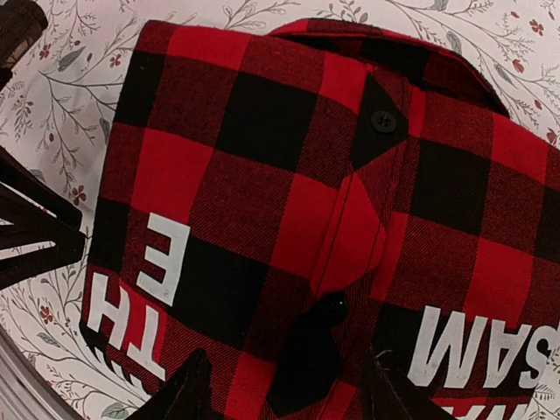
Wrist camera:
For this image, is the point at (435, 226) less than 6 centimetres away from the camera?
No.
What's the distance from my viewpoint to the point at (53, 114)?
18.7 centimetres.
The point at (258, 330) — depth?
11.6 centimetres.
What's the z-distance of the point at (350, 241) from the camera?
11.7 centimetres.
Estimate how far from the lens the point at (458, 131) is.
12.4 centimetres.
